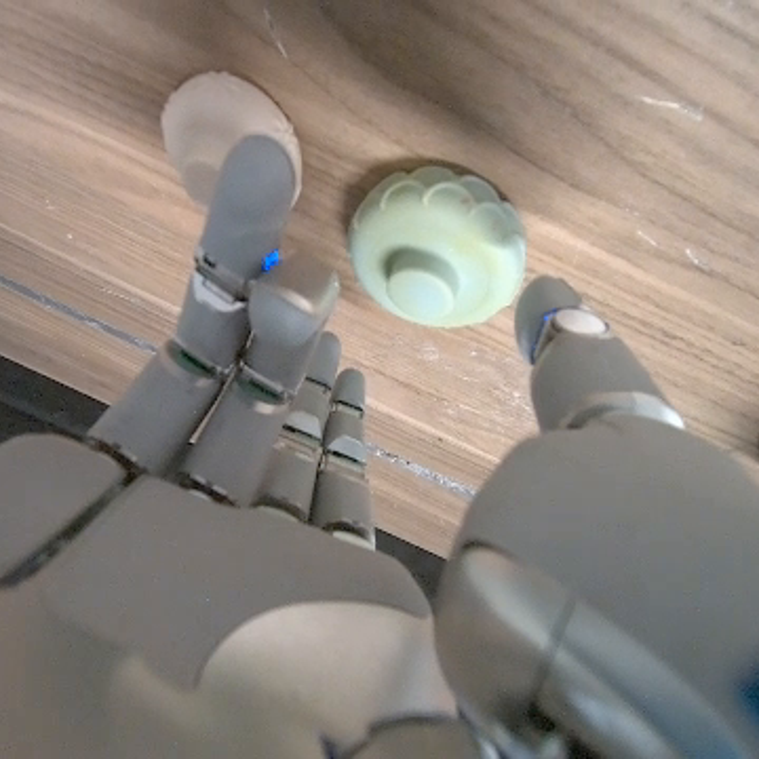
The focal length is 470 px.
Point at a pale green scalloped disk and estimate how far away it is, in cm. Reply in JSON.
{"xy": [433, 249], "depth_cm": 15.7}
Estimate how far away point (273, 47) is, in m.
0.141
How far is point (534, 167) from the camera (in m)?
0.141
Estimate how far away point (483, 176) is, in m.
0.150
